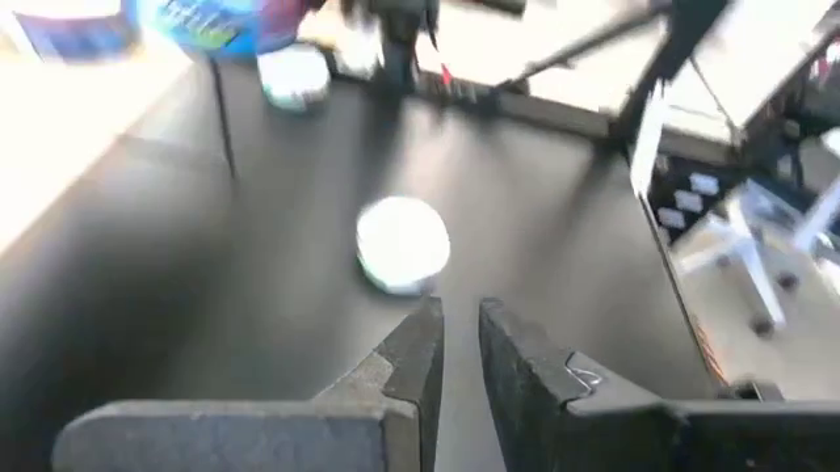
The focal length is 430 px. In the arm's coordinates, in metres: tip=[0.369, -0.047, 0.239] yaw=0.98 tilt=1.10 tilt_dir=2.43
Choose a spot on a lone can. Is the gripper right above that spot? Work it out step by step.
Lone can: at (403, 243)
Going straight down, the gripper lands: below the picture
Offset right in the picture ≈ 0.020 m
Offset up in the picture ≈ 0.211 m
Picture right, in the arm's axes = (cos(yaw), sin(yaw)) = (cos(0.98), sin(0.98)) = (0.557, 0.830)
Picture up, in the arm's axes = (-sin(yaw), cos(yaw)) = (-0.830, 0.557)
Move = offset right × picture right + offset up × picture up = 0.020 × (0.557, 0.830) + 0.211 × (-0.830, 0.557) = (-0.164, 0.134) m
Target = tip + move = (0.369, -0.047) + (-0.164, 0.134) = (0.205, 0.087) m
Length of the move = √((-0.164)² + 0.134²) = 0.212 m
Lined up (within 0.02 m)? 0.212 ≥ 0.02, so no
